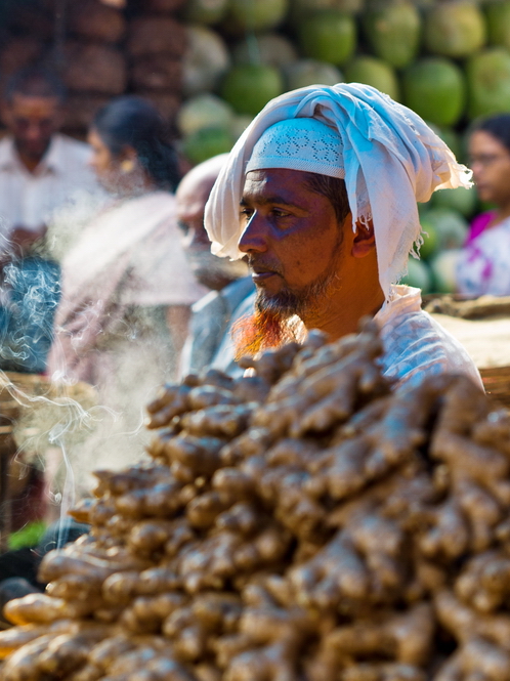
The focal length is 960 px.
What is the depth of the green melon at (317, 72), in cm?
552.3
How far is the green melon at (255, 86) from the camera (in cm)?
551.2
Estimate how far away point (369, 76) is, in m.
5.559
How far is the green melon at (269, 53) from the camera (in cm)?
573.4
